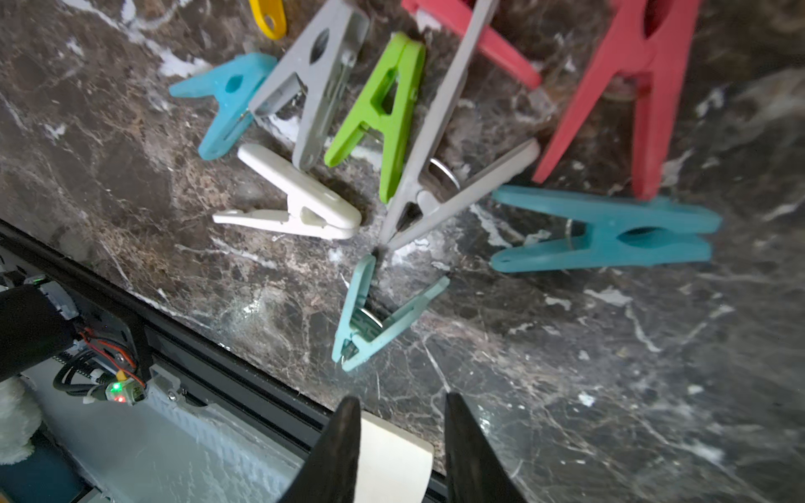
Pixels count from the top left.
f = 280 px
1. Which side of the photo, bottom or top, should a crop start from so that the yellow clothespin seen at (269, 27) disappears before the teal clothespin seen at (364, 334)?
Top.
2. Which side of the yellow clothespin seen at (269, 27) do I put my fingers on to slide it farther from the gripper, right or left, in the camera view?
Right.
